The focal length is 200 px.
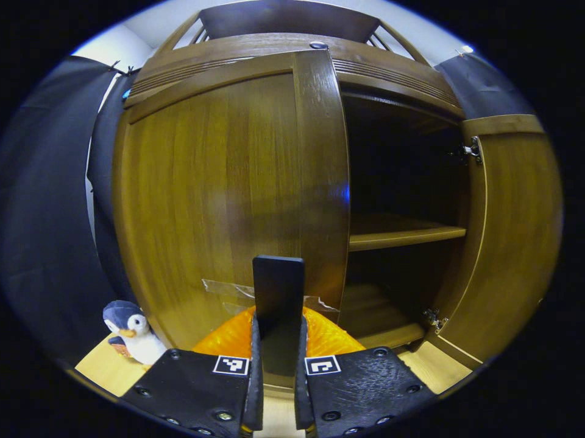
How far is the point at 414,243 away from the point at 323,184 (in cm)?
18.9

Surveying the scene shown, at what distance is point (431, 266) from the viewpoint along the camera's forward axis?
332 mm

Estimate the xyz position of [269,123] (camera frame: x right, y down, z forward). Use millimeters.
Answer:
(-15, -77, 122)

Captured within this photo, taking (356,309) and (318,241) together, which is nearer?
(318,241)

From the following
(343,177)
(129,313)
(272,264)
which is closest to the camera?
(272,264)

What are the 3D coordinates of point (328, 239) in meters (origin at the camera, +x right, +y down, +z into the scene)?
(0.025, 0.016, 0.130)

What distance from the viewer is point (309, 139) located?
0.389ft

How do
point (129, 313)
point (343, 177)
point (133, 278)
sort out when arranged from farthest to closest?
point (129, 313), point (133, 278), point (343, 177)

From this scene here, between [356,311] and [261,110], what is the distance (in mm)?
505

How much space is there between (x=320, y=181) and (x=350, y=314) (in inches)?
17.27

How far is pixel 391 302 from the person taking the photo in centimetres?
43.8

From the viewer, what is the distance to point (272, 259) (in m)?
0.094

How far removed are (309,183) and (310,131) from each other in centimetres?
4.0

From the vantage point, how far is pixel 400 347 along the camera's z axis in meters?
0.290

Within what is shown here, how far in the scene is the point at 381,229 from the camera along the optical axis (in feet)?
0.901

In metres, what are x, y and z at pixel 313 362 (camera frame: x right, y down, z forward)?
(0.010, 0.068, 0.060)

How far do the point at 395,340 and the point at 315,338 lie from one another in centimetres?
38.2

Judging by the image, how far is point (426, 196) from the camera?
1.119 feet

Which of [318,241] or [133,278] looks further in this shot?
[133,278]

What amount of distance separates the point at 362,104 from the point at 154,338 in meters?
0.609

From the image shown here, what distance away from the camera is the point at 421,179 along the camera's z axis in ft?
1.155

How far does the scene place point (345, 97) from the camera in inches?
7.71

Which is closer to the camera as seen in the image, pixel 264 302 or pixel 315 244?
pixel 264 302
